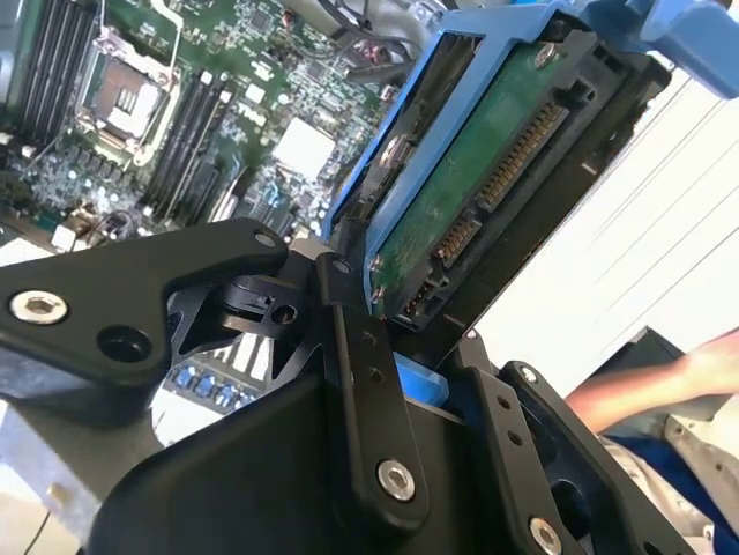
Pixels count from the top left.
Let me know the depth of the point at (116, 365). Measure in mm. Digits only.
63

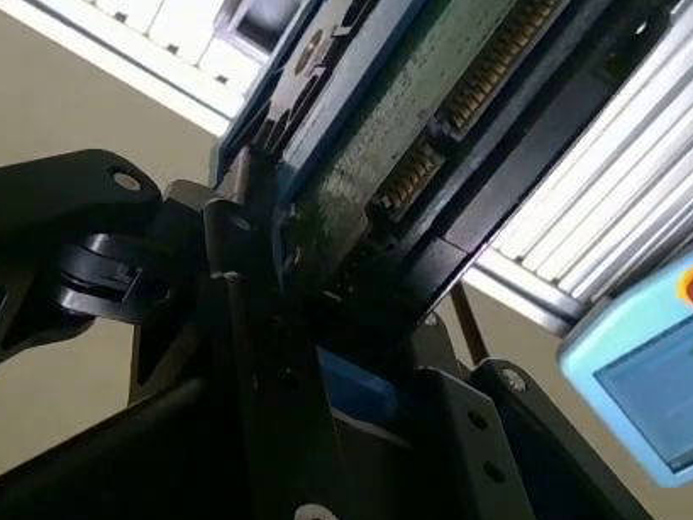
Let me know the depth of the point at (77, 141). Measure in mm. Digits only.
1329

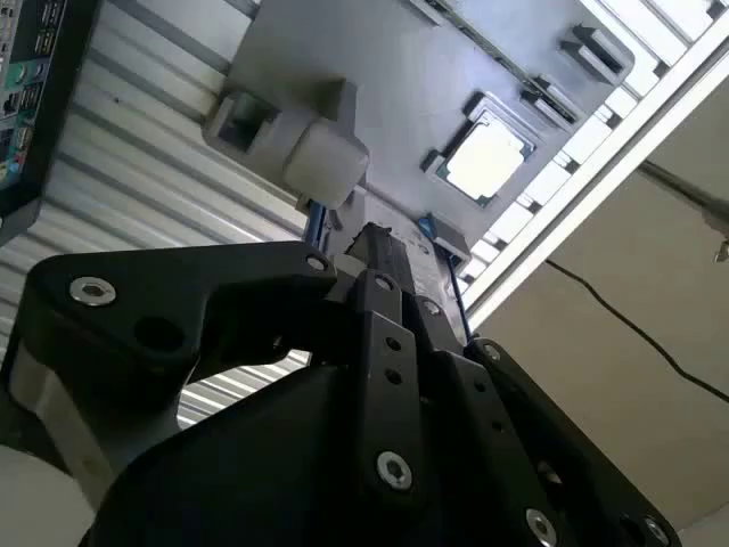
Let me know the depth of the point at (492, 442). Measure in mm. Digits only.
78

